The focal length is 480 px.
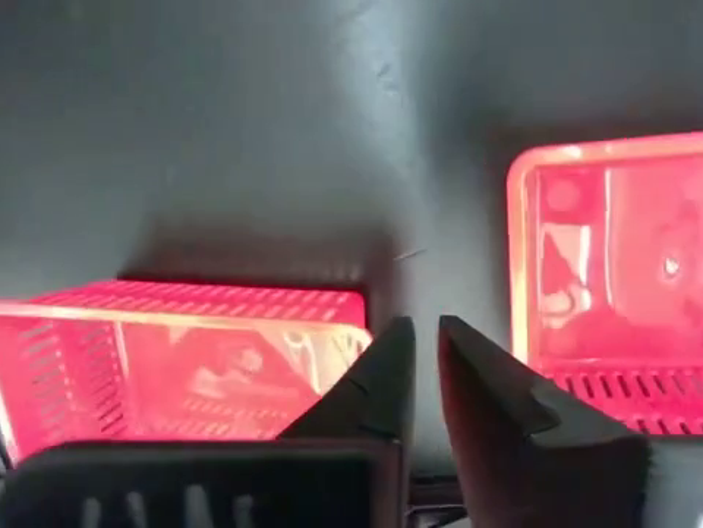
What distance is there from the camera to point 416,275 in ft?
0.68

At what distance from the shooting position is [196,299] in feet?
0.69

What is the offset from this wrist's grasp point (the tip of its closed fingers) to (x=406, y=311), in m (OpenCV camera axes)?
(0.006, 0.002, 0.106)

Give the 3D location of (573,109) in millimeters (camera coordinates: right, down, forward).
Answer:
(84, -59, 174)

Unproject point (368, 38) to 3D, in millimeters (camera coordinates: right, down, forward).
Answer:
(7, -87, 184)

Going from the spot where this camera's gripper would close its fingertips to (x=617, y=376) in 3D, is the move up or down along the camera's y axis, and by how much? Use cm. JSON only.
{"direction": "down", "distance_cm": 3.0}

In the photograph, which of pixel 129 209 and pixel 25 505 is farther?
pixel 129 209

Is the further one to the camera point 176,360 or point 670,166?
point 176,360

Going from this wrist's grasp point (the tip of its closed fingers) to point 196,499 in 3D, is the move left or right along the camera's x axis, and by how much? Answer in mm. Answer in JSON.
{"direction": "left", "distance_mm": 30}

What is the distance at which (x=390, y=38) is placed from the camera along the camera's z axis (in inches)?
7.19

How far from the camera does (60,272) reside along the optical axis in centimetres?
25.2

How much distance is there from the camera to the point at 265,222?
0.22m

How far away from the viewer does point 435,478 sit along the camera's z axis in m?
0.24

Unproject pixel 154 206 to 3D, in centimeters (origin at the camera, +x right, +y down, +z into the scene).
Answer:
(-9.1, -2.7, 22.8)

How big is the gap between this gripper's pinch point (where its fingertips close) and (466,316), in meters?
0.11

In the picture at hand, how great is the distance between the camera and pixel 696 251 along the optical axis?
0.593ft

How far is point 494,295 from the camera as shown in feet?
0.67

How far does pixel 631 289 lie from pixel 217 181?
0.18 metres

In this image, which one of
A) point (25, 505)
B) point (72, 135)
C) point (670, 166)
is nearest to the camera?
point (25, 505)

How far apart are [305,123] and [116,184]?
0.10 m

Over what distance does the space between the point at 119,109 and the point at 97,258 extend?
0.245ft

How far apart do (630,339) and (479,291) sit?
0.07 meters

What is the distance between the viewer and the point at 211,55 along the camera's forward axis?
7.91 inches

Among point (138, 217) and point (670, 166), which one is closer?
point (670, 166)

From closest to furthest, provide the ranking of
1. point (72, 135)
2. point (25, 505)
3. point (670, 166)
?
point (25, 505), point (670, 166), point (72, 135)

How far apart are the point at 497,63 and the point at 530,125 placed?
0.087 feet

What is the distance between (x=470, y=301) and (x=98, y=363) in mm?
182
